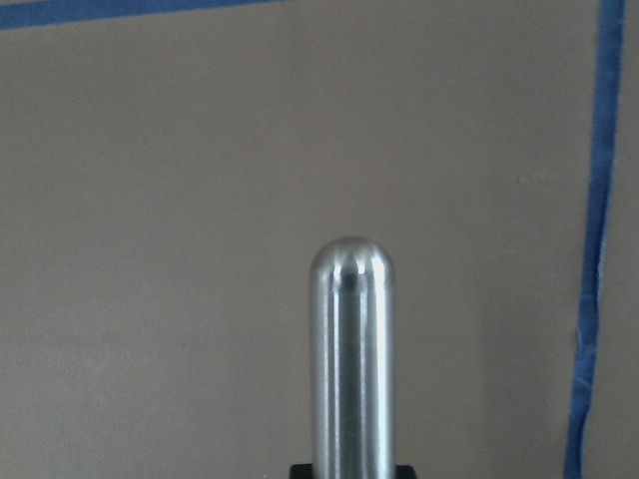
Q: Which of point x=450, y=233 and point x=86, y=404 is at the front, depth-wise? Format: JSON
A: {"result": "point x=450, y=233"}
Q: Which of point x=69, y=210 and point x=474, y=40 is at the front, depth-wise? Format: JSON
A: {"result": "point x=474, y=40"}
Q: Which of point x=267, y=79 and point x=36, y=285 is at the front, depth-wise? Format: JSON
A: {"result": "point x=267, y=79"}
